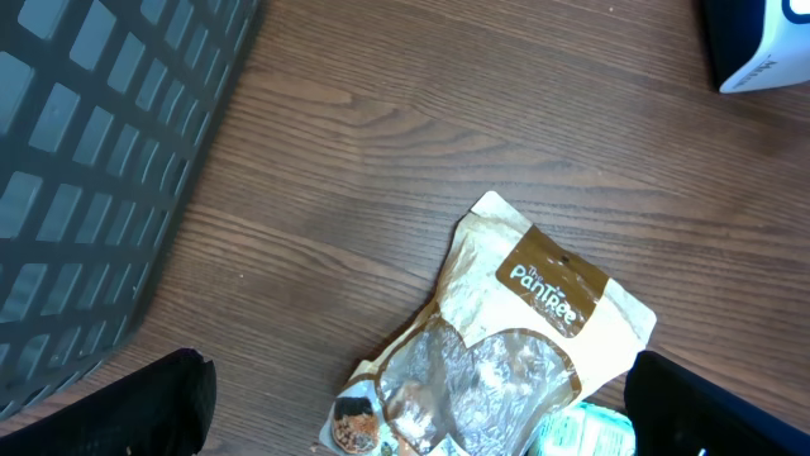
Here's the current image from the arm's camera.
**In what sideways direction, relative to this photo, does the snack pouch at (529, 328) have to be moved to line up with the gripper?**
left

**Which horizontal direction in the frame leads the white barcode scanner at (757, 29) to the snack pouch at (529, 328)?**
left

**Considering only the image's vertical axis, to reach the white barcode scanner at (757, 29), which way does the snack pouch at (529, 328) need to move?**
up

